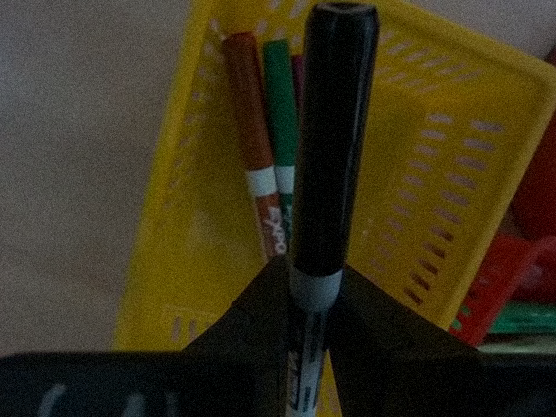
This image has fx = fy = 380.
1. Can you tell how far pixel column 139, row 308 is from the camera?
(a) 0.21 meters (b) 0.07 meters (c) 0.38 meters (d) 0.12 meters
d
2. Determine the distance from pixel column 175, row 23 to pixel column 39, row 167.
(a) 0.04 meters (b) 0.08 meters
b
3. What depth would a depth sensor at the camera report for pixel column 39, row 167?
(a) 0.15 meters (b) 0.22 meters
a
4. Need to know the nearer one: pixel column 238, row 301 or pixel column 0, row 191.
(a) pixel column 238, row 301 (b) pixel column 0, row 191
a
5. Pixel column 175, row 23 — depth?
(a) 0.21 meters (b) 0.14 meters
b
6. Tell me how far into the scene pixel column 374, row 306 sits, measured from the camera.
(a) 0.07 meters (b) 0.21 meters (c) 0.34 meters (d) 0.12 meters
a
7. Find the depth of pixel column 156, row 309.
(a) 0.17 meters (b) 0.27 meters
a
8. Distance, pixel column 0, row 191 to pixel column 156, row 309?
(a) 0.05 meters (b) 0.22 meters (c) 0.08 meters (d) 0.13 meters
c
